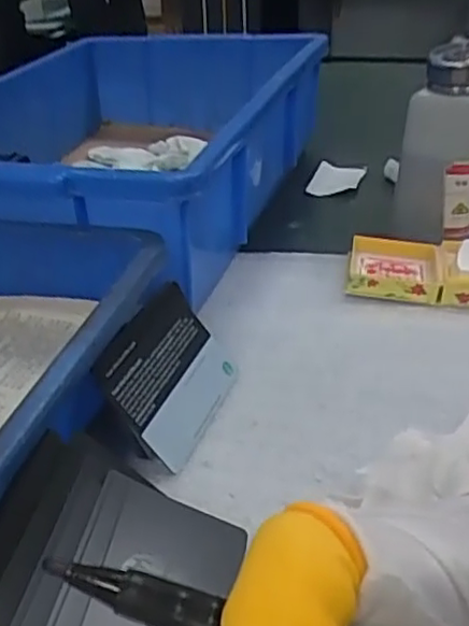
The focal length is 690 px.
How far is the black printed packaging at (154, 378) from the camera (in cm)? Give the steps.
Opposite edges: (119, 329), (198, 443)
Physical size: about 6.9 cm
Apparent size = sqrt((198 - 119)^2 + (443 - 329)^2) = 139 px
Distance from the camera = focal length * physical size / apparent size = 690 * 6.9 / 139 = 34.3 cm
